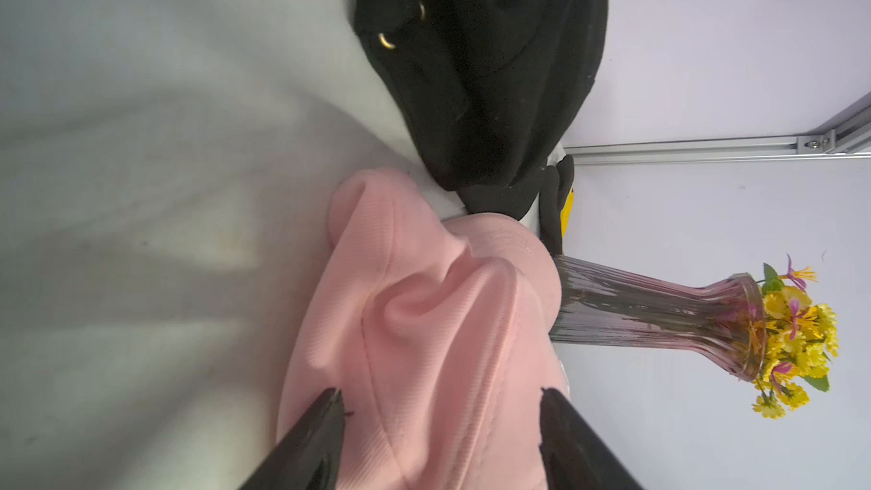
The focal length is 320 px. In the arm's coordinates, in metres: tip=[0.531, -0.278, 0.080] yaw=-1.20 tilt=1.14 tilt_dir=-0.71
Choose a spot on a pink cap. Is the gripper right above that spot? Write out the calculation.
Pink cap: pixel (429, 320)
Spot straight below the gripper: (423, 400)
Error right in the picture ≈ 0.010 m
Error up in the picture ≈ 0.020 m
Picture right, in the arm's axes = (cos(yaw), sin(yaw)) = (cos(-1.20), sin(-1.20)) = (0.362, -0.932)
Picture up, in the arm's axes = (-sin(yaw), cos(yaw)) = (0.932, 0.362)
Move = error right * picture right + error up * picture up = 0.010 * (0.362, -0.932) + 0.020 * (0.932, 0.362) = (0.022, -0.002) m
New position = tip + move = (0.531, -0.278) + (0.022, -0.002) = (0.553, -0.280) m
Length of the move = sqrt(0.022^2 + (-0.002)^2) = 0.022 m
Lined up (within 0.02 m)? 0.022 >= 0.02, so no
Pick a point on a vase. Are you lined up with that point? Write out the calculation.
Vase: pixel (620, 309)
Spot straight below the gripper: (423, 400)
Error right in the picture ≈ 0.318 m
Error up in the picture ≈ -0.043 m (measured parallel to the ground, though from here the point appears above the landing spot)
Picture right, in the arm's axes = (cos(yaw), sin(yaw)) = (cos(-1.20), sin(-1.20)) = (0.362, -0.932)
Picture up, in the arm's axes = (-sin(yaw), cos(yaw)) = (0.932, 0.362)
Move = error right * picture right + error up * picture up = 0.318 * (0.362, -0.932) + (-0.043) * (0.932, 0.362) = (0.075, -0.312) m
New position = tip + move = (0.531, -0.278) + (0.075, -0.312) = (0.606, -0.590) m
Length of the move = sqrt(0.075^2 + (-0.312)^2) = 0.321 m
Lined up (within 0.02 m)? 0.321 >= 0.02, so no
